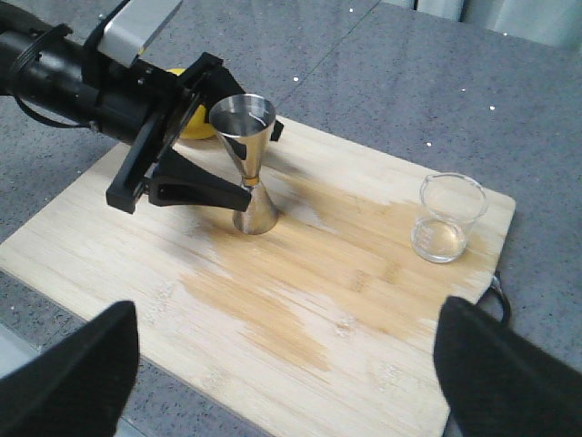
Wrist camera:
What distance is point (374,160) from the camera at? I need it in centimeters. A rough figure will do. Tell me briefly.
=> From where the picture was taken, point (374,160) is about 44 cm away.
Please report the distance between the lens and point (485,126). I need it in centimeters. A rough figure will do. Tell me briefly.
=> From where the picture was taken, point (485,126) is about 50 cm away.
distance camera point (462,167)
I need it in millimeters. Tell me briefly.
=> In this image, the depth of point (462,167) is roughly 458 mm.
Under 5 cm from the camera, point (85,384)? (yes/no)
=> No
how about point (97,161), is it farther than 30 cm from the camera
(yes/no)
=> Yes
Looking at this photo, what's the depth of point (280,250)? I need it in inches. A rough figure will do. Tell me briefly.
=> From the viewpoint of this photo, point (280,250) is 15 in away.
